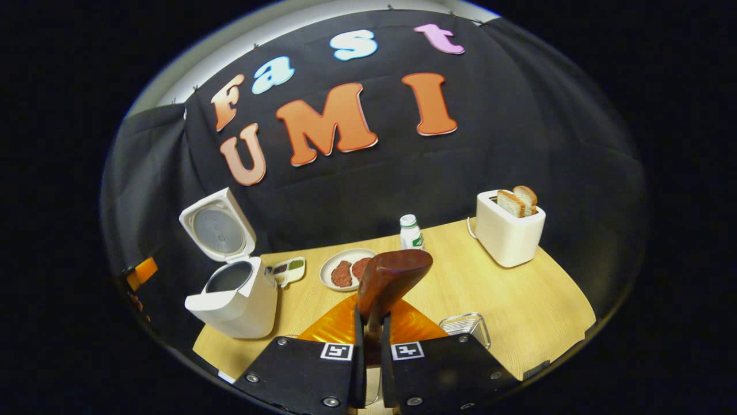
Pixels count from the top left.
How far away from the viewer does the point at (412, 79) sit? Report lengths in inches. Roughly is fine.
20 in from the camera.
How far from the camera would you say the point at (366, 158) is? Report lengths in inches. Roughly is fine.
The point at (366, 158) sits about 26 in away.
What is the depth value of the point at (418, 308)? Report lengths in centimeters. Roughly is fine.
About 37 cm from the camera.
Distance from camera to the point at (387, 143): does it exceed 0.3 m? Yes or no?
yes
